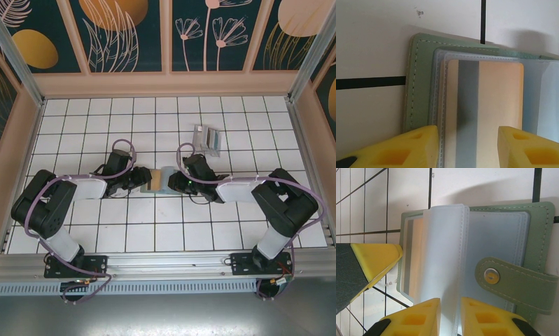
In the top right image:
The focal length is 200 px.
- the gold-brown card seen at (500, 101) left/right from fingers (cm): right by 1.8
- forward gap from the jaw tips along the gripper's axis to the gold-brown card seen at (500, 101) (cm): 2.3
